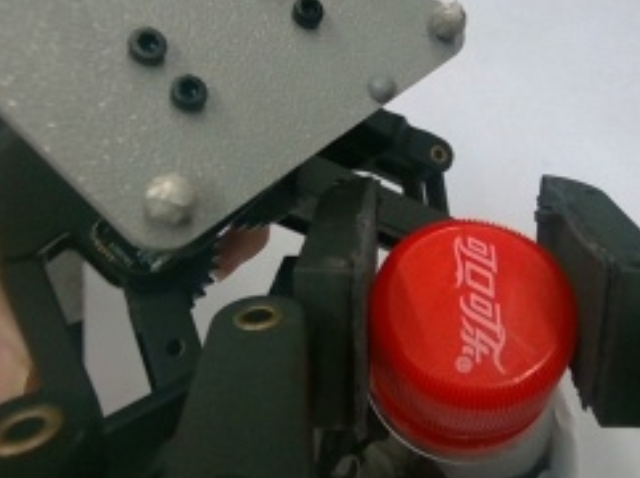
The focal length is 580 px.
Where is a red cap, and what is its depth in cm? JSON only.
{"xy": [472, 305], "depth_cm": 7.9}
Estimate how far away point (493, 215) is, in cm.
31.9
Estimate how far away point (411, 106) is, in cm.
37.2
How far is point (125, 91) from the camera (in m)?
0.070
